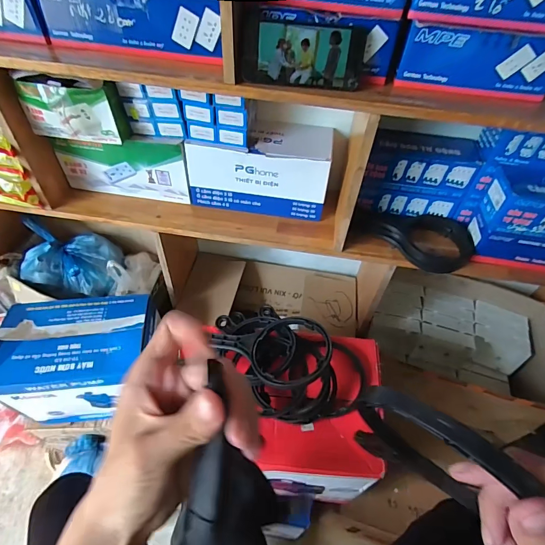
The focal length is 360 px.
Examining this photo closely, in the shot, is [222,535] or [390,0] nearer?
[222,535]

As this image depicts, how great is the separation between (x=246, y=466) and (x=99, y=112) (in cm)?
64.6

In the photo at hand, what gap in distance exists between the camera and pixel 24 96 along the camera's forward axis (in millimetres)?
618

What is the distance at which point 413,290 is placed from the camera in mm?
1001

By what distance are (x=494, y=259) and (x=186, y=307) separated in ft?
2.362

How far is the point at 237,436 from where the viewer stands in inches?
7.48

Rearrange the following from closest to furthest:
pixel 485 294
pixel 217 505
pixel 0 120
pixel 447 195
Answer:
pixel 217 505, pixel 0 120, pixel 447 195, pixel 485 294

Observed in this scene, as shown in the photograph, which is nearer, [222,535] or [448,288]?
[222,535]

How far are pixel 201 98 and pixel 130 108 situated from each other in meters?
0.147

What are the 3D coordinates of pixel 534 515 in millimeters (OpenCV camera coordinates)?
(118, 110, 164)

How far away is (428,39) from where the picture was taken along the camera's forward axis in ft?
1.613

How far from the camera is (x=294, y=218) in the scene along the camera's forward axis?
0.771 meters

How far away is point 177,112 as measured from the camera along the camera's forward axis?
0.656 meters

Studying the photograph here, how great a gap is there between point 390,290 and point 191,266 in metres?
0.557

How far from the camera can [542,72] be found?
19.69 inches

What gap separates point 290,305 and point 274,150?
1.484ft

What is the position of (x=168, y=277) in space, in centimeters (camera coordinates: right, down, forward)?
(-25.0, 1.1, 87.3)

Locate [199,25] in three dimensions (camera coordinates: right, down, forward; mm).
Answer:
(-105, -357, 523)

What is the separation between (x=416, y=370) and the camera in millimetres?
796

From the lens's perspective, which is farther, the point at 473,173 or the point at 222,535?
the point at 473,173

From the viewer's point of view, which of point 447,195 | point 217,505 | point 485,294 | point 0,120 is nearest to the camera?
point 217,505

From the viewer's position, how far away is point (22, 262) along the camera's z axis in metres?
0.948

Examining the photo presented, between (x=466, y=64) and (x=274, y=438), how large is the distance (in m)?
0.617
